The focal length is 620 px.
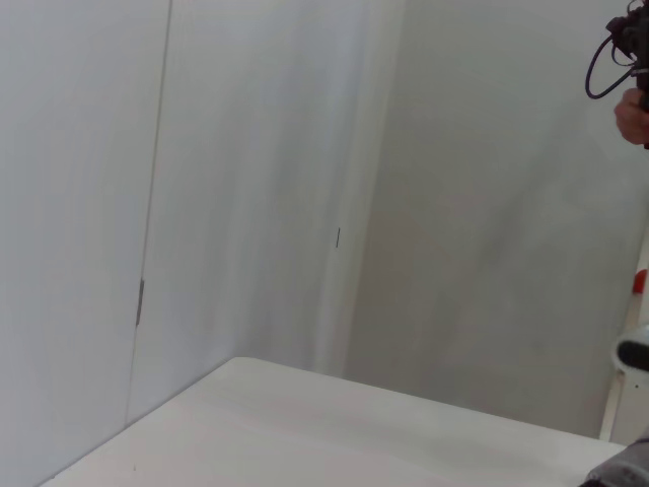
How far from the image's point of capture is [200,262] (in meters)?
0.66

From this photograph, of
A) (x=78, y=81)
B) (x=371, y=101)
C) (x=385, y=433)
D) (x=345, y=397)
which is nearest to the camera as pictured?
(x=78, y=81)

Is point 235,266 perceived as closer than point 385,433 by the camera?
No

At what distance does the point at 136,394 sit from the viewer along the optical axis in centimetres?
58.1

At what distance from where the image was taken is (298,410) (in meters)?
0.69

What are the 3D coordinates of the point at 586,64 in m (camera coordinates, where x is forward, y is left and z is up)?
(1.493, -0.643, 0.436)

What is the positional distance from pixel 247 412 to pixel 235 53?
0.38 metres

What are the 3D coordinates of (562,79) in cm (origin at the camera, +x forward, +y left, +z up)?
(150.5, -59.0, 40.3)

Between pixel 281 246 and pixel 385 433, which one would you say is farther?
pixel 281 246

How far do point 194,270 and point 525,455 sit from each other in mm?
407

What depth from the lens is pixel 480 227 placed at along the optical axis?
1568 mm

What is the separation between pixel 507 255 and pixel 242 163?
1.02m

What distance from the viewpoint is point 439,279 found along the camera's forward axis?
1.60 m

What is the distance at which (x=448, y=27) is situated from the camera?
1.55 metres

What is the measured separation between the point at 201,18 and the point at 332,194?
605mm

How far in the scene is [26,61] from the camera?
1.240 feet

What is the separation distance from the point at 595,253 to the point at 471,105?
0.47 metres

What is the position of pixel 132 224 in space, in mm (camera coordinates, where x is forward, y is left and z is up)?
(521, 156, 18)

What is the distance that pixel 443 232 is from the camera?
1.59m

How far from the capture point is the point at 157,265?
0.57m

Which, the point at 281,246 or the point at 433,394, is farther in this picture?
the point at 433,394

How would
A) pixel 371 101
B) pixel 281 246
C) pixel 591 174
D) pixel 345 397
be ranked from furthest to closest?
pixel 591 174 → pixel 371 101 → pixel 281 246 → pixel 345 397

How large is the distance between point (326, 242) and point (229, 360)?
0.43m
